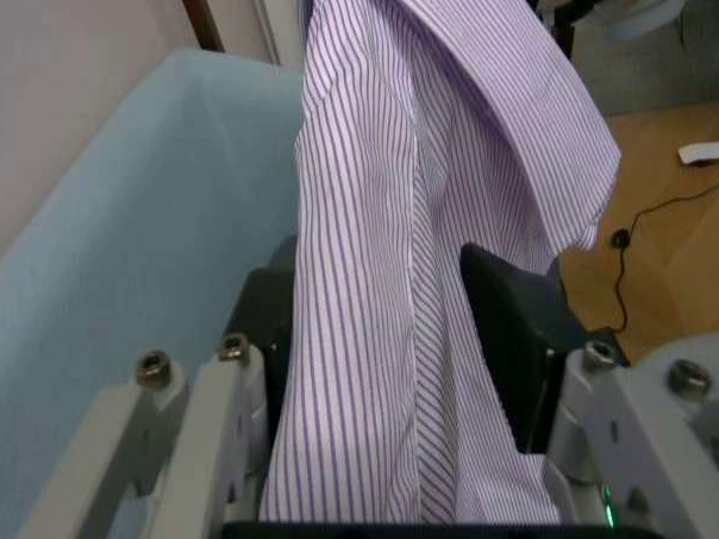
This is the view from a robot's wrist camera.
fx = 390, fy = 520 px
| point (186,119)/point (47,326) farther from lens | Point (186,119) |
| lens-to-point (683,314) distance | 105.1 cm |
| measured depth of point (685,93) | 142.9 cm |
